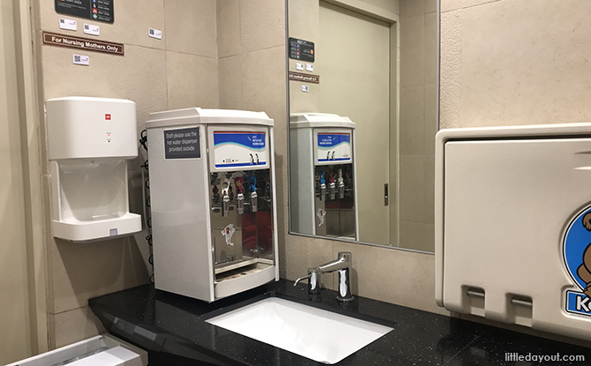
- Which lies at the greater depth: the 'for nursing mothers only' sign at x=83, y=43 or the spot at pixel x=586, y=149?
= 'for nursing mothers only' sign at x=83, y=43
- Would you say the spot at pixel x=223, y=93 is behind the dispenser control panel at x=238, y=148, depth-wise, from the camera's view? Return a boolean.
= true
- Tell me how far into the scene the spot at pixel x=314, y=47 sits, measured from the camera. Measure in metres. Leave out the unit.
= 2.410
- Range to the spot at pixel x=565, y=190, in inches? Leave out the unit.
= 65.8
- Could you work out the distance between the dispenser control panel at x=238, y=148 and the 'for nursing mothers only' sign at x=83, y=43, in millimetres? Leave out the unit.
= 656
